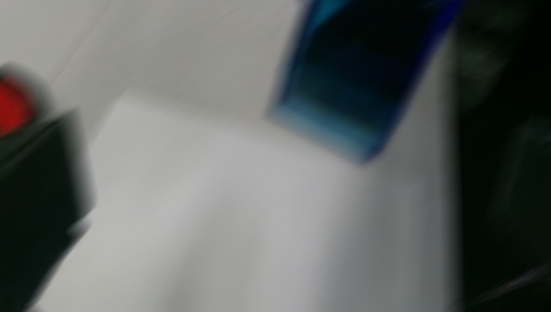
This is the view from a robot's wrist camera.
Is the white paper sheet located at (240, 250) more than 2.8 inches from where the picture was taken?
Yes

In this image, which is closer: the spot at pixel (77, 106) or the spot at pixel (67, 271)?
spot at pixel (67, 271)

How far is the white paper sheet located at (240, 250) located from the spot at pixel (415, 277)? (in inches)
2.9

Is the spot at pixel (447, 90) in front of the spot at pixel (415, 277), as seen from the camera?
No

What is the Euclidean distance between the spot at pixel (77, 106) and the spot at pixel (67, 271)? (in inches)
3.1

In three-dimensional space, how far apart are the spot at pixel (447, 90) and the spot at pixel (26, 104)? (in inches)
8.5

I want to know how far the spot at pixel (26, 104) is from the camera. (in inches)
6.8

